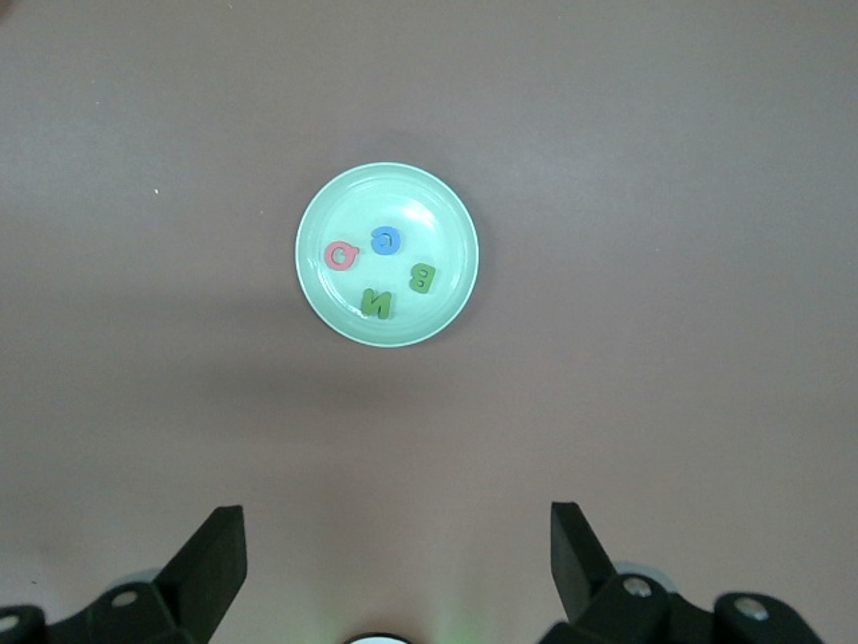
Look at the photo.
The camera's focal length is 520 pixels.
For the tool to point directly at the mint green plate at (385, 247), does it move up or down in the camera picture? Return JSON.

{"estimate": "up"}

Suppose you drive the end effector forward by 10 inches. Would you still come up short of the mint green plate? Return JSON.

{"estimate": true}

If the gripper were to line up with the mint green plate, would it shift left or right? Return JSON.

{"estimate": "left"}

